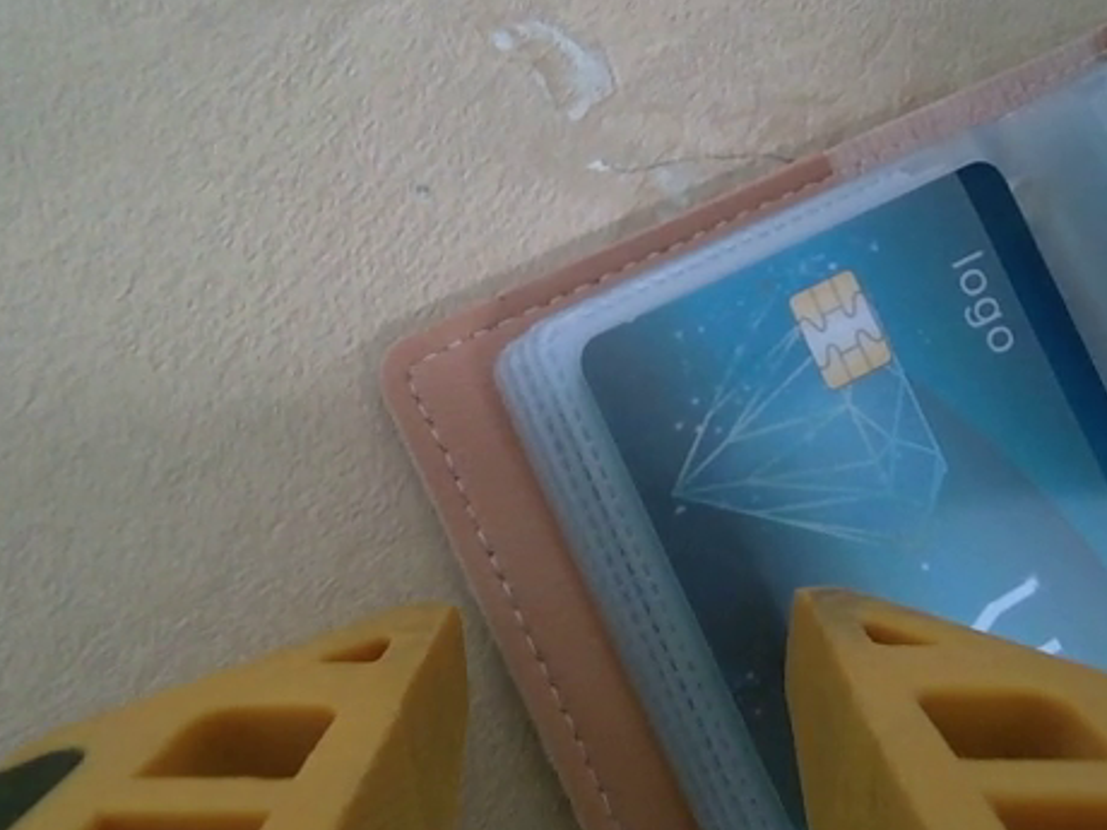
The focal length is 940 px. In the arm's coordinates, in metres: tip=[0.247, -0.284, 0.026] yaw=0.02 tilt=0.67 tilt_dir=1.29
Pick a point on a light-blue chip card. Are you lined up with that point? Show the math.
Light-blue chip card: at (865, 417)
Where the gripper would land if it went straight down: (619, 634)
Gap right in the image ≈ 0.026 m
Gap up in the image ≈ 0.021 m
Image right, in the arm's axes = (cos(yaw), sin(yaw)) = (cos(0.02), sin(0.02)) = (1.000, 0.020)
Image up, in the arm's axes = (-sin(yaw), cos(yaw)) = (-0.020, 1.000)
Move = gap right × image right + gap up × image up = 0.026 × (1.000, 0.020) + 0.021 × (-0.020, 1.000) = (0.026, 0.022) m
Target = tip + move = (0.247, -0.284) + (0.026, 0.022) = (0.273, -0.262) m
Length of the move = √(0.026² + 0.022²) = 0.034 m
Lined up (within 0.02 m)? 0.034 ≥ 0.02, so no
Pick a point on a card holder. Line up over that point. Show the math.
Card holder: at (482, 516)
Where the gripper would land if it went straight down: (619, 634)
Gap right in the image ≈ -0.013 m
Gap up in the image ≈ 0.011 m
Image right, in the arm's axes = (cos(yaw), sin(yaw)) = (cos(0.02), sin(0.02)) = (1.000, 0.020)
Image up, in the arm's axes = (-sin(yaw), cos(yaw)) = (-0.020, 1.000)
Move = gap right × image right + gap up × image up = -0.013 × (1.000, 0.020) + 0.011 × (-0.020, 1.000) = (-0.013, 0.011) m
Target = tip + move = (0.247, -0.284) + (-0.013, 0.011) = (0.234, -0.273) m
Length of the move = √((-0.013)² + 0.011²) = 0.017 m
Already lined up (within 0.02 m)? 0.017 < 0.02, so yes
